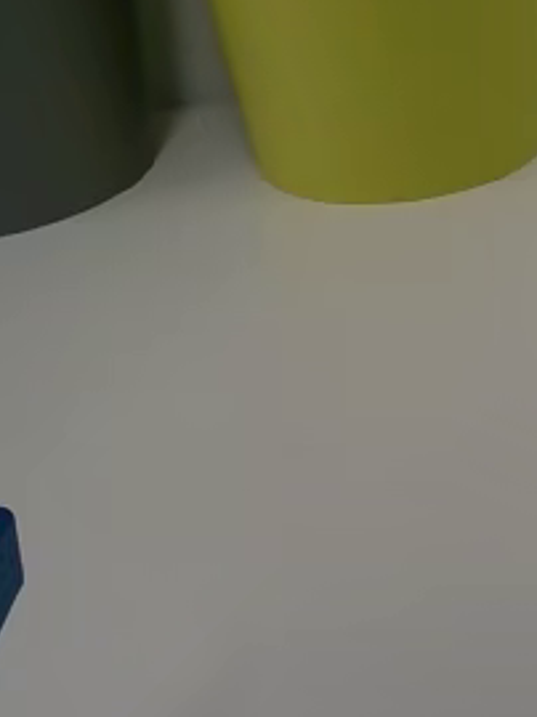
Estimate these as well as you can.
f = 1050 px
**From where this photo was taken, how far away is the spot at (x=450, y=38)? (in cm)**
43.5 cm

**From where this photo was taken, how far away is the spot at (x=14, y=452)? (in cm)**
36.7 cm

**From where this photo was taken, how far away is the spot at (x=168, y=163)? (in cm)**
57.9 cm

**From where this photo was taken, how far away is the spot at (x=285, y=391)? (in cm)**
36.7 cm

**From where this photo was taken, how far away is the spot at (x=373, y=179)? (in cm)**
47.8 cm

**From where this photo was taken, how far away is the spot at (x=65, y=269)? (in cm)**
48.2 cm

